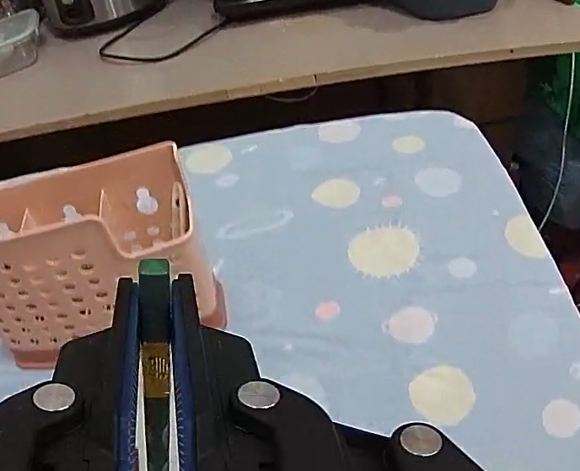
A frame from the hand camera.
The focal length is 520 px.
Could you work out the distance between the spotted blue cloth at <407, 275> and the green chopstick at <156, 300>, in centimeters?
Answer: 33.9
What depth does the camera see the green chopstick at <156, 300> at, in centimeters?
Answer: 11.2
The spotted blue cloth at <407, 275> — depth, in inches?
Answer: 16.8
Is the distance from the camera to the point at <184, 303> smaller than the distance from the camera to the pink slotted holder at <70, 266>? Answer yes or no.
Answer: yes
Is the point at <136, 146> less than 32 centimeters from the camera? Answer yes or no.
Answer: no
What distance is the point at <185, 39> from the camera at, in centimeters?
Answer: 79.2
